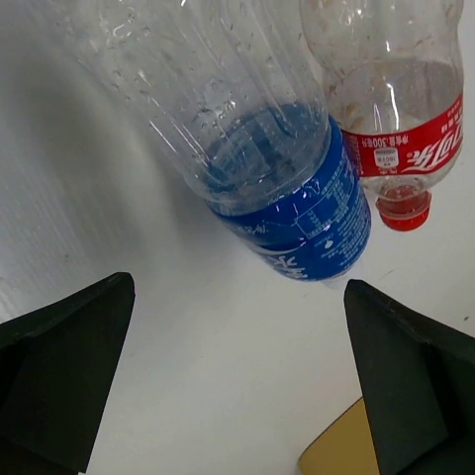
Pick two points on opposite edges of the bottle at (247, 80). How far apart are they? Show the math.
Real span: about 8.2 cm
Edges: (164, 157), (295, 37)
Apparent span = sqrt((295 - 164)^2 + (157 - 37)^2) = 178 px
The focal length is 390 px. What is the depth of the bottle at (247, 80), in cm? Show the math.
Distance from the camera = focal length * real span / apparent span = 390 * 8.2 / 178 = 18.0 cm
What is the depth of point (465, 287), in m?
0.461
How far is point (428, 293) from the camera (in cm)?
41.7
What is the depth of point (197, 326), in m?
0.258
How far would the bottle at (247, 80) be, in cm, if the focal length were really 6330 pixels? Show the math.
Distance from the camera = focal length * real span / apparent span = 6330 * 8.2 / 178 = 291.6 cm
